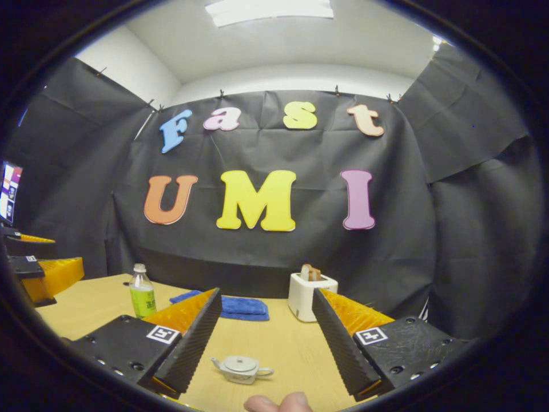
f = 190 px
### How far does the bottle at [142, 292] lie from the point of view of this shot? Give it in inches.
10.8 inches from the camera.

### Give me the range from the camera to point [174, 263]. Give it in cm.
70.2 centimetres, roughly.

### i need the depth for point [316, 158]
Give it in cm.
I'd say 84.7 centimetres.

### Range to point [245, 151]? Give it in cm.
The camera is 87.5 centimetres from point [245, 151].

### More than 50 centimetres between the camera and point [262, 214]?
yes

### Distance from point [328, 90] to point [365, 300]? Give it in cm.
It comes to 161.3 centimetres.

